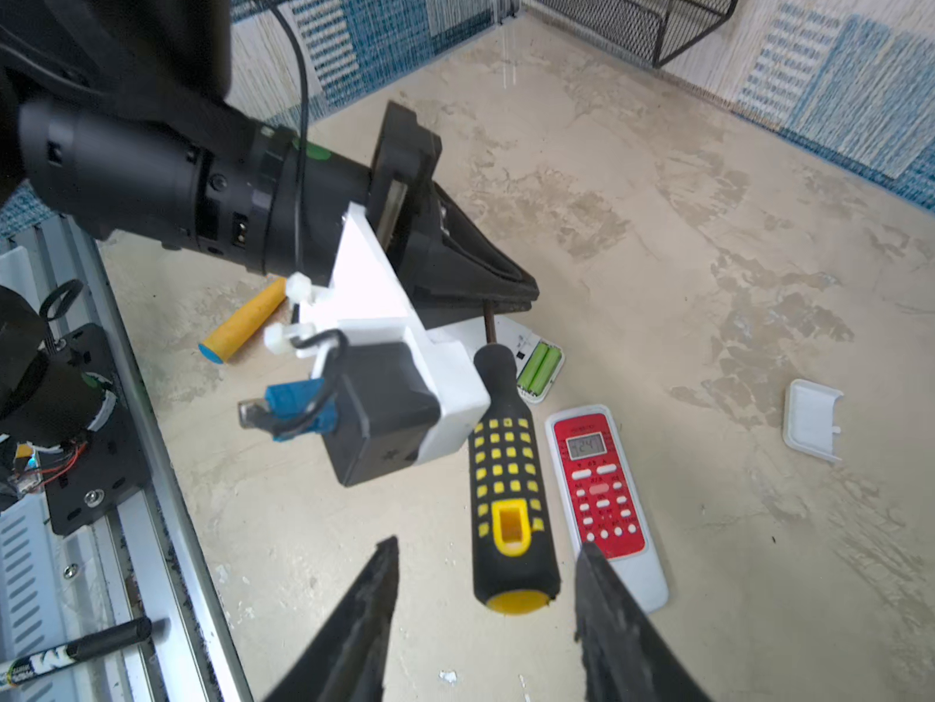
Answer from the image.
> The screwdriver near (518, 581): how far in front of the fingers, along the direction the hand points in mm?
5 mm
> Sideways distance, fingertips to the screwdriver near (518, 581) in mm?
Right 9 mm
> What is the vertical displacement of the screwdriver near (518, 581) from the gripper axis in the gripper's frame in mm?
Down 11 mm
